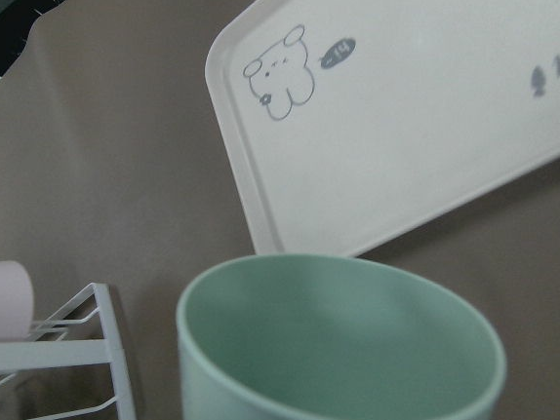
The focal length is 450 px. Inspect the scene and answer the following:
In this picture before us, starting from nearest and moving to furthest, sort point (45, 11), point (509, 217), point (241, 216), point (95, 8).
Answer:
point (509, 217) < point (241, 216) < point (95, 8) < point (45, 11)

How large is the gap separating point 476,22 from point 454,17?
0.02 meters

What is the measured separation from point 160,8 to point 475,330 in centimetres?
43.7

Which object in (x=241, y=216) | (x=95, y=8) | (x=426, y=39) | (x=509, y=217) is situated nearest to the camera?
(x=509, y=217)

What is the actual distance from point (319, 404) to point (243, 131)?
0.806 ft

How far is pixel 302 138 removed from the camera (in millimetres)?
336

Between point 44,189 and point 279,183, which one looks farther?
point 44,189

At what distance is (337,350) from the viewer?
0.17m

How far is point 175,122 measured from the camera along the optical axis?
0.41 metres

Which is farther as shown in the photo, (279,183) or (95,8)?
(95,8)

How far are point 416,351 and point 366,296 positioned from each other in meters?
0.03

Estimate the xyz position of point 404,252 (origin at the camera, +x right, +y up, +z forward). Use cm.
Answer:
(7.6, -2.6, 27.8)

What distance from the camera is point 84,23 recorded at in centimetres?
52.4

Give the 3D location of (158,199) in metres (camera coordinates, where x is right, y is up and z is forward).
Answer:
(-0.104, 0.009, 0.388)

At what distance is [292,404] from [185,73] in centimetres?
33.6

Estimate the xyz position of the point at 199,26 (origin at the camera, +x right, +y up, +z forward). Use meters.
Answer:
(-0.076, 0.174, 0.431)

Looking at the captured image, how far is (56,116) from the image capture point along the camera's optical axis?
0.49m

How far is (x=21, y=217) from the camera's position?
0.47 meters

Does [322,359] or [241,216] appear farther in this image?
[241,216]

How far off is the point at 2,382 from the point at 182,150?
26.2 centimetres

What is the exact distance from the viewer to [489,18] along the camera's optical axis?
287mm

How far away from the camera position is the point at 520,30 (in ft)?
0.90

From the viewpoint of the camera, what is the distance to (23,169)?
49.3 centimetres
